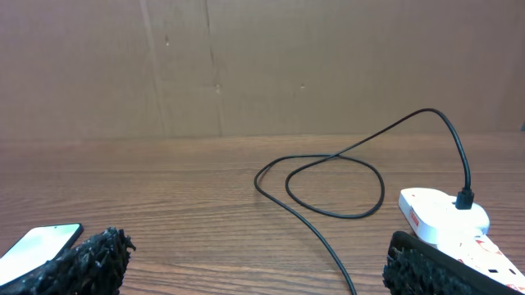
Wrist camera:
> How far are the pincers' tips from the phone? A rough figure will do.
40 cm.
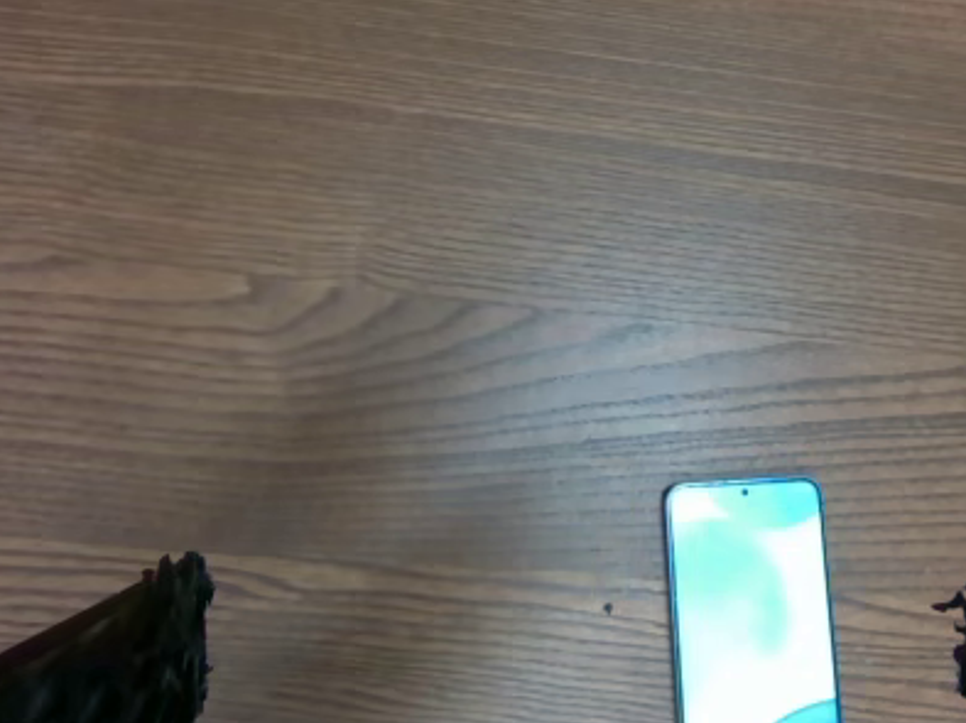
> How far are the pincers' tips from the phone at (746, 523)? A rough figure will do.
29 cm.
